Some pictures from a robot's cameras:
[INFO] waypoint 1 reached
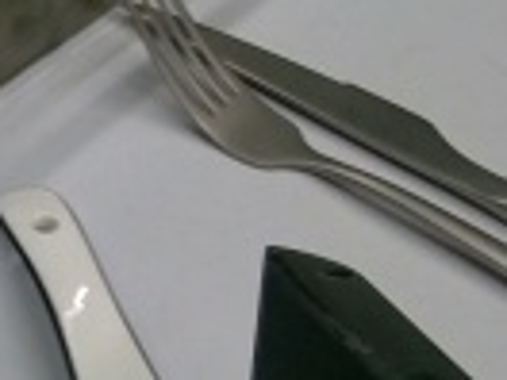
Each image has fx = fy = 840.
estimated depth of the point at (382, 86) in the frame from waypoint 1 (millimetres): 271
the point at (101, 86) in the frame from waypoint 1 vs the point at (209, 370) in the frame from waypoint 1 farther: point at (101, 86) in the frame from waypoint 1
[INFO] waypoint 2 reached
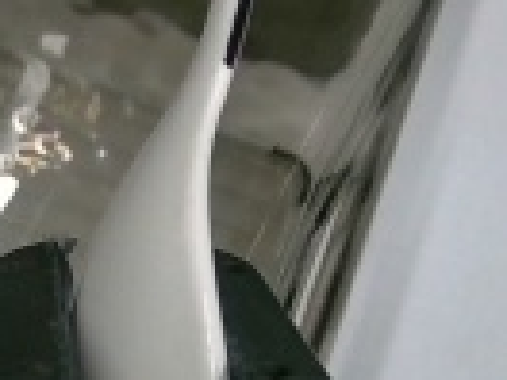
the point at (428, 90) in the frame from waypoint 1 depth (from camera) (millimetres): 276
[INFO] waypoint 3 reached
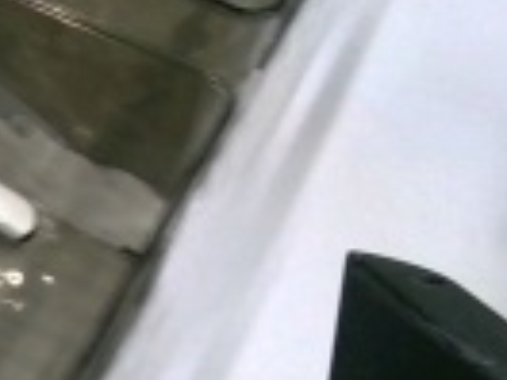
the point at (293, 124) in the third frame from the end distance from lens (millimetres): 246
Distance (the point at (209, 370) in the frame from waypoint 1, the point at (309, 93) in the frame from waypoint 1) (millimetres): 99
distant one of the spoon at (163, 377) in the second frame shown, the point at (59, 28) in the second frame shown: point at (59, 28) in the second frame shown
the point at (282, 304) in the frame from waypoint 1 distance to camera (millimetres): 97
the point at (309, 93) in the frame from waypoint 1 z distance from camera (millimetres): 254
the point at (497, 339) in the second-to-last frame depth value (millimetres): 224
